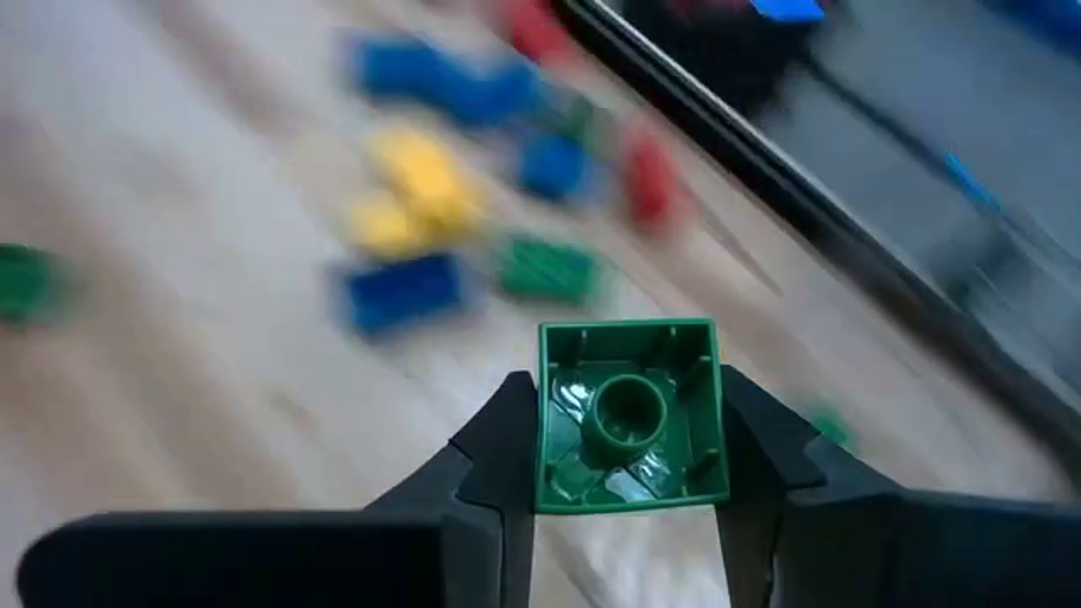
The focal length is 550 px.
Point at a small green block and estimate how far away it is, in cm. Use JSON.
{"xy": [27, 271], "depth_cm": 26.2}
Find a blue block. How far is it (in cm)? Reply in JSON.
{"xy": [407, 289], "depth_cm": 27.7}
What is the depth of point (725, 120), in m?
0.360
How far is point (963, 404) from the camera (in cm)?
32.1
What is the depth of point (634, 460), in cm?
9.1
